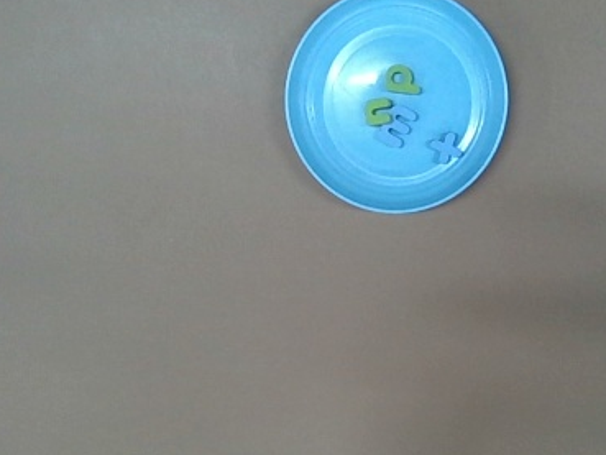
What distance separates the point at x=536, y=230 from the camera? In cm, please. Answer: 59.2
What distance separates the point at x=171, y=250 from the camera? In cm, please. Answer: 65.8
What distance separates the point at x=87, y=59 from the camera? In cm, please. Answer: 63.7
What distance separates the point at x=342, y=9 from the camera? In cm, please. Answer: 56.9
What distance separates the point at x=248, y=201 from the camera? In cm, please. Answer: 63.6
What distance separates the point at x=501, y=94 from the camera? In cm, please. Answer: 55.6
